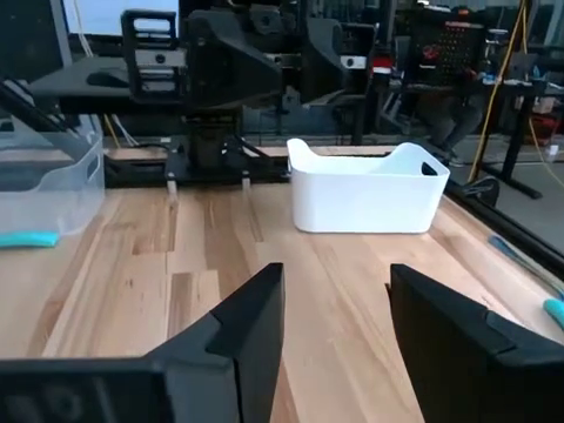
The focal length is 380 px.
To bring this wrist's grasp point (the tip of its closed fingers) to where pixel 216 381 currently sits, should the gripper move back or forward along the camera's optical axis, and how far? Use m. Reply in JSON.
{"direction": "back", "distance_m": 0.058}

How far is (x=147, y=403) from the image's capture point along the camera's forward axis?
0.121 feet

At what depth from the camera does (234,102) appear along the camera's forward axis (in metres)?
0.24

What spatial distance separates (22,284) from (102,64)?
95.7 centimetres

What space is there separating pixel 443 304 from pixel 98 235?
44.2cm

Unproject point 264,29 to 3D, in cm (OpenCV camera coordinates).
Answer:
(-1.2, -13.2, 27.7)

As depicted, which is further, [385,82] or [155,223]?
[385,82]

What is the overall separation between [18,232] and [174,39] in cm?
29.7

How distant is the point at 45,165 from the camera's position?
528 millimetres

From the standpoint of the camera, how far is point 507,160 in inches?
118.45

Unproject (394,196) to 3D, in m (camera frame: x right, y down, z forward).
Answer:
(0.135, -0.018, 0.447)

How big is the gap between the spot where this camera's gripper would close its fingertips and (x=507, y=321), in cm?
4.7

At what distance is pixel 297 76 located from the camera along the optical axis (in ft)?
0.92

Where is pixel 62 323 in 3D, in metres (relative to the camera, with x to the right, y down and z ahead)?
(-0.178, 0.092, 0.320)

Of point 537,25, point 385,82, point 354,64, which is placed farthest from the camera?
point 537,25

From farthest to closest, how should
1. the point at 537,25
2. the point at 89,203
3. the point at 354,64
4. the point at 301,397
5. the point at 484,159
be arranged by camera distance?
the point at 537,25 → the point at 484,159 → the point at 89,203 → the point at 354,64 → the point at 301,397

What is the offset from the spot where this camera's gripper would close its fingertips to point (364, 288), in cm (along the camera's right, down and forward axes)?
(6.5, 5.8, 26.6)

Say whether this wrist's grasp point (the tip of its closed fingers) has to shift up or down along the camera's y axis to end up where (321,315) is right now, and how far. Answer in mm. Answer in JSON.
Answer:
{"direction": "down", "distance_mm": 74}

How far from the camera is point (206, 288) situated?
36.7 centimetres

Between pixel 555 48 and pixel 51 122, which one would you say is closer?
pixel 51 122

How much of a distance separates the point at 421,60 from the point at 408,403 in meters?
2.12

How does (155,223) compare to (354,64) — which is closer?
(354,64)

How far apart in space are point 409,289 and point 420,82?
7.455 feet

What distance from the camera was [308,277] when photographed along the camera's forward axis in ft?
1.27

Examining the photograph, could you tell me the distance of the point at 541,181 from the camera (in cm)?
301.8

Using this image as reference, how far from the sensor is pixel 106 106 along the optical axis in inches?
34.60
